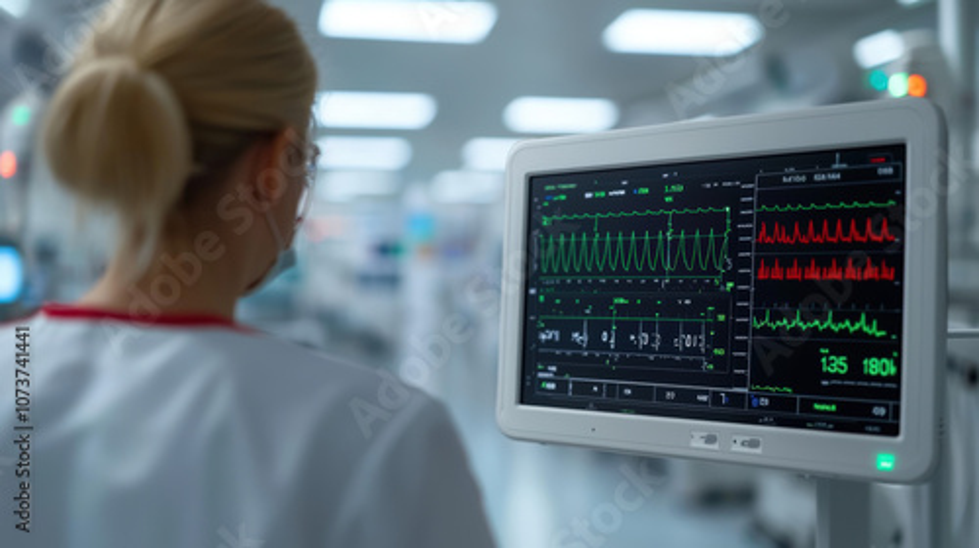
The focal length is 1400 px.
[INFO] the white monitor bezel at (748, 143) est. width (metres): 0.37
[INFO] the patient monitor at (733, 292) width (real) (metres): 0.39
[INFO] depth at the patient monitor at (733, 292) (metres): 1.23
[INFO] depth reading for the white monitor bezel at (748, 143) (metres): 1.23
